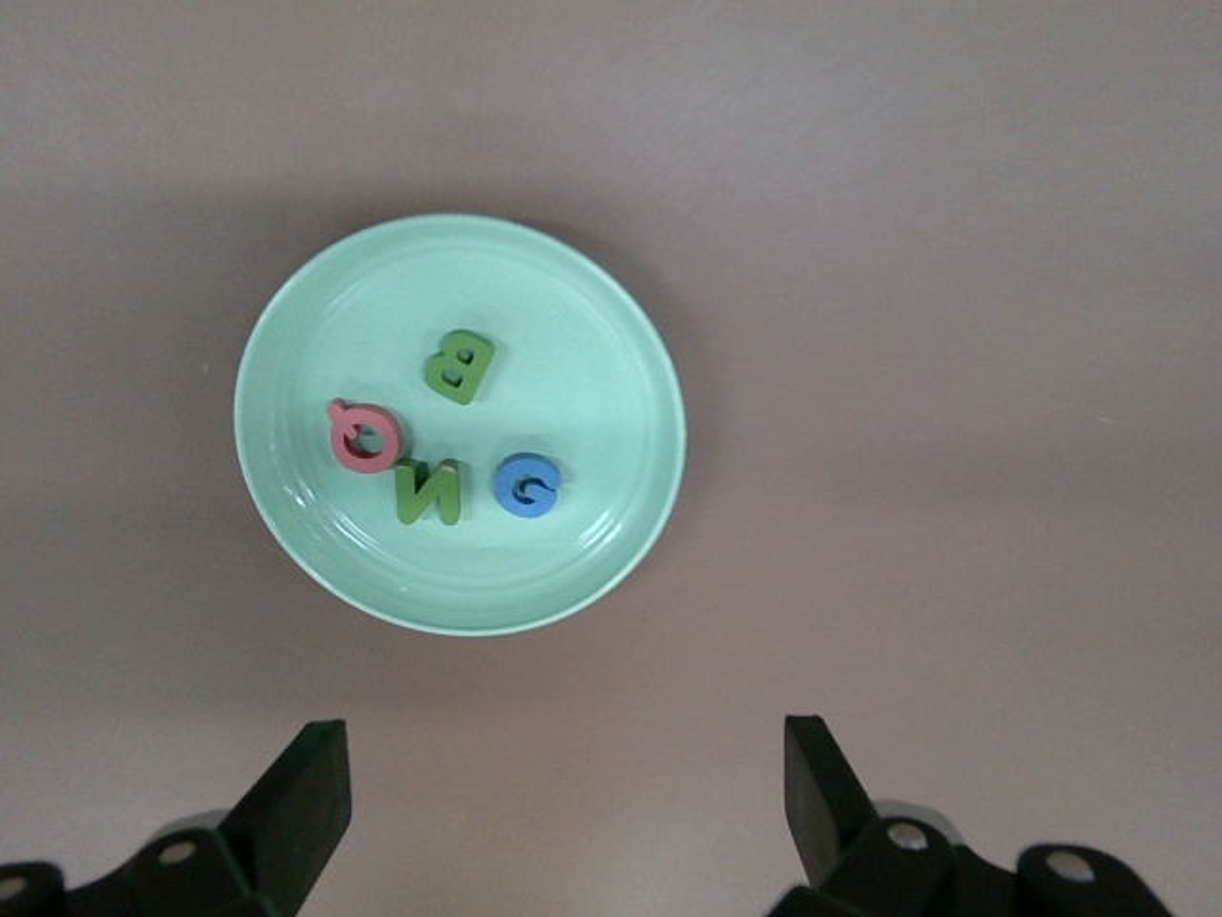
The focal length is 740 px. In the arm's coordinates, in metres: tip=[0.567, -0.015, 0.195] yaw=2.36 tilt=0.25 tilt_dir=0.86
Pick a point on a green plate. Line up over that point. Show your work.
Green plate: pixel (579, 390)
Where the gripper would land: (580, 438)
Offset right in the image ≈ 0.001 m
Offset up in the image ≈ 0.023 m
Image right, in the arm's axes = (cos(yaw), sin(yaw)) = (cos(2.36), sin(2.36)) = (-0.710, 0.704)
Image up, in the arm's axes = (-sin(yaw), cos(yaw)) = (-0.704, -0.710)
Move = offset right × image right + offset up × image up = 0.001 × (-0.710, 0.704) + 0.023 × (-0.704, -0.710) = (-0.017, -0.016) m
Goal = tip + move = (0.567, -0.015) + (-0.017, -0.016) = (0.550, -0.031) m
Distance to move = √((-0.017)² + (-0.016)²) = 0.023 m
Lined up before moving (within 0.02 m)? 0.023 ≥ 0.02, so no
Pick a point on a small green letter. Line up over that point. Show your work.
Small green letter: pixel (455, 371)
Where the gripper would land: (580, 438)
Offset right in the image ≈ -0.056 m
Offset up in the image ≈ 0.033 m
Image right, in the arm's axes = (cos(yaw), sin(yaw)) = (cos(2.36), sin(2.36)) = (-0.710, 0.704)
Image up, in the arm's axes = (-sin(yaw), cos(yaw)) = (-0.704, -0.710)
Move = offset right × image right + offset up × image up = -0.056 × (-0.710, 0.704) + 0.033 × (-0.704, -0.710) = (0.017, -0.063) m
Goal = tip + move = (0.567, -0.015) + (0.017, -0.063) = (0.584, -0.078) m
Distance to move = √(0.017² + (-0.063)²) = 0.065 m
Lined up before moving (within 0.02 m)? 0.065 ≥ 0.02, so no
